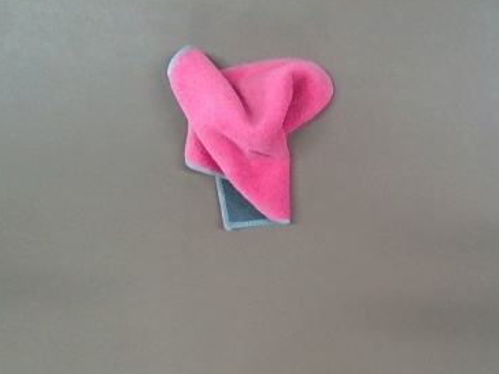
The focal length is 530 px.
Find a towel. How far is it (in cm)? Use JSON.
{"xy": [243, 108], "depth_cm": 49.3}
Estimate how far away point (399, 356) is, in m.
0.615
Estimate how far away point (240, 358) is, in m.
0.611
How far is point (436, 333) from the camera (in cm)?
60.9
